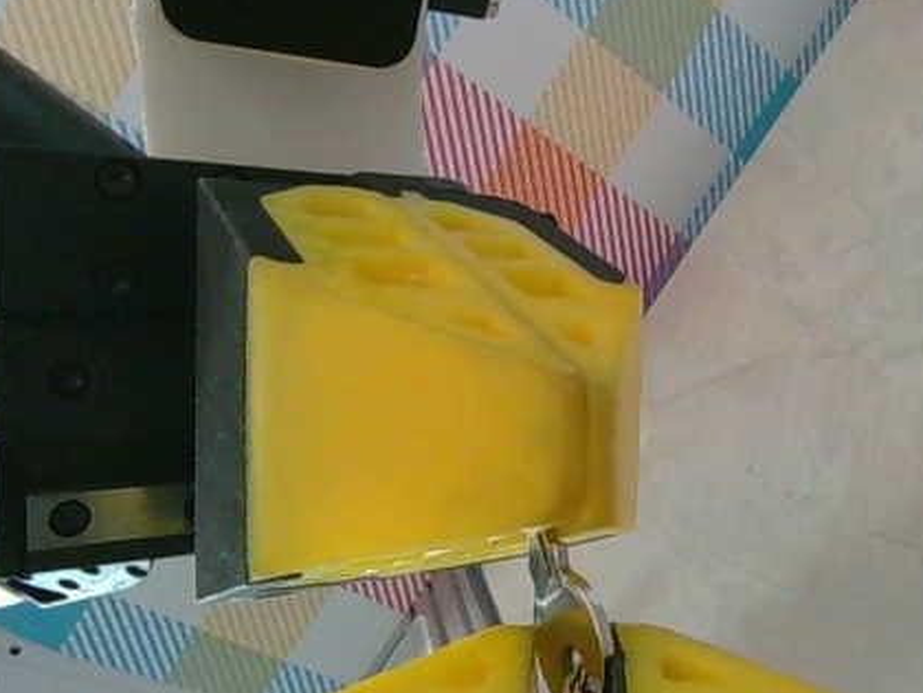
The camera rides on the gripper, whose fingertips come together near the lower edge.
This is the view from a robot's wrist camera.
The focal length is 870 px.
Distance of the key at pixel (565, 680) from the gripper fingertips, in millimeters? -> 7 millimeters
